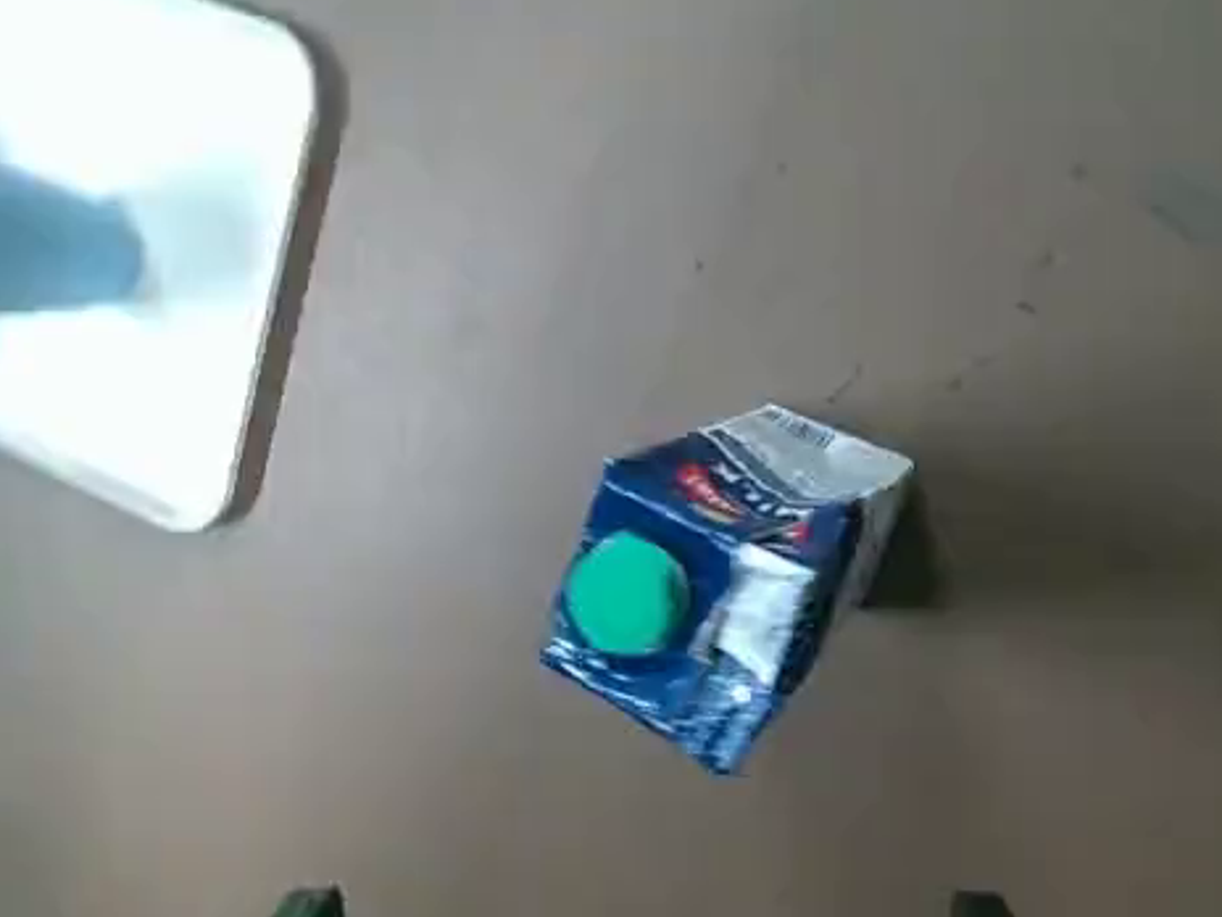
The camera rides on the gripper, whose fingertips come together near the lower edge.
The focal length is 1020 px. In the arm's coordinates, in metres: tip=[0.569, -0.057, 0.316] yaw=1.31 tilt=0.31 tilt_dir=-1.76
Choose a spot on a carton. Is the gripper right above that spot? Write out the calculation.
Carton: pixel (720, 586)
Where the gripper would land: (911, 574)
Offset right in the image ≈ -0.030 m
Offset up in the image ≈ 0.025 m
Image right, in the arm's axes = (cos(yaw), sin(yaw)) = (cos(1.31), sin(1.31)) = (0.258, 0.966)
Image up, in the arm's axes = (-sin(yaw), cos(yaw)) = (-0.966, 0.258)
Move = offset right × image right + offset up × image up = -0.030 × (0.258, 0.966) + 0.025 × (-0.966, 0.258) = (-0.032, -0.023) m
Target = tip + move = (0.569, -0.057) + (-0.032, -0.023) = (0.537, -0.080) m
Length of the move = √((-0.032)² + (-0.023)²) = 0.039 m
Lined up (within 0.02 m)? 0.039 ≥ 0.02, so no
